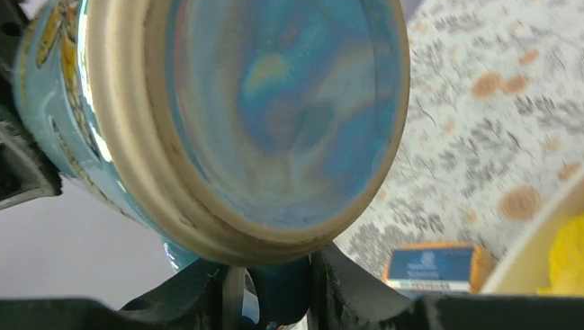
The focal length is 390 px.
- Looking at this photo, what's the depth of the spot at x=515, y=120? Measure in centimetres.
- 45.9 cm or so.
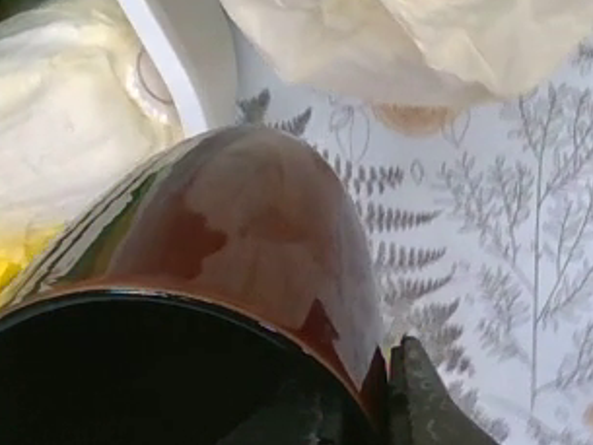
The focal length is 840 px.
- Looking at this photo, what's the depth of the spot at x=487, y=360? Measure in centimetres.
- 36.9 cm or so.
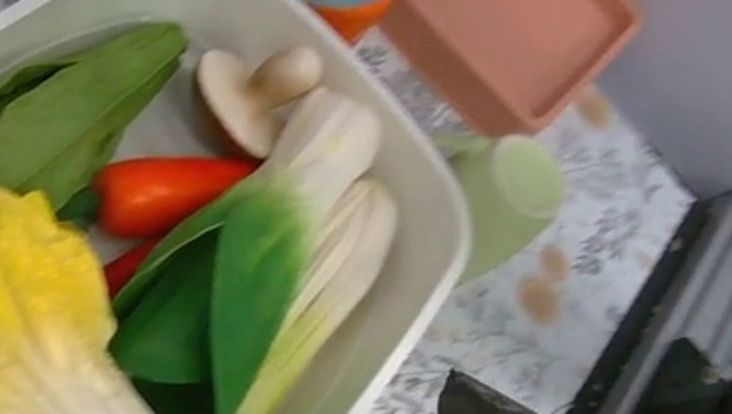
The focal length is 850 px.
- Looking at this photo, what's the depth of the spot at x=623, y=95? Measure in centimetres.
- 88.1 cm or so.
